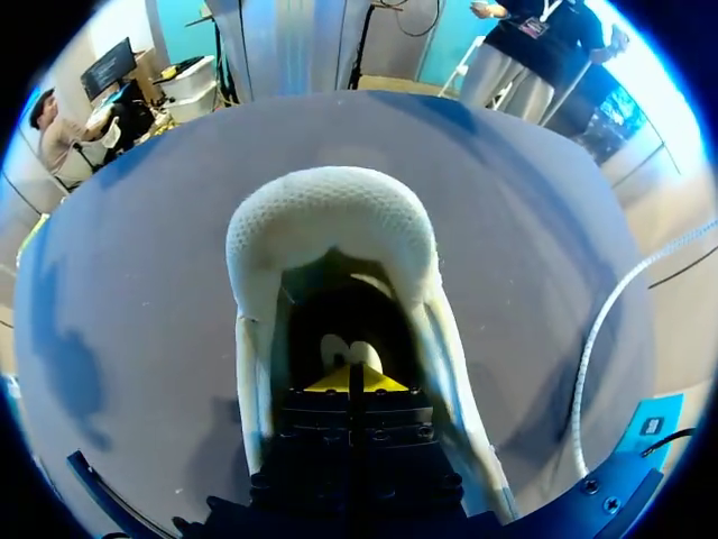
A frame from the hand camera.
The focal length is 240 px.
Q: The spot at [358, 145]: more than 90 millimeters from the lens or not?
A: Yes
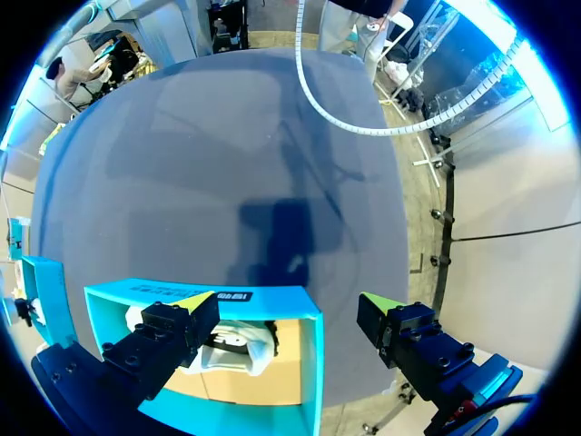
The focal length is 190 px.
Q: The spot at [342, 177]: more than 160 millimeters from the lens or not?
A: Yes
